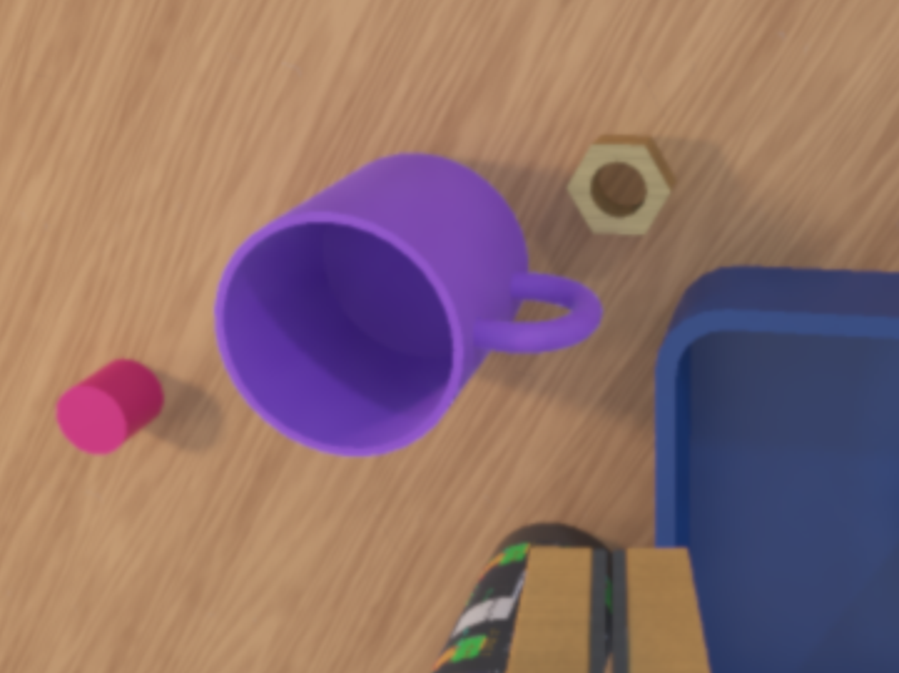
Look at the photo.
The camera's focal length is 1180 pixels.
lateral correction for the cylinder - Left
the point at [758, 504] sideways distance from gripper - 5.6cm right
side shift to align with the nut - 0.1cm right
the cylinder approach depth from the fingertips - 27.2cm
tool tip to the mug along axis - 28.6cm
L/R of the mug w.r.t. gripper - Left
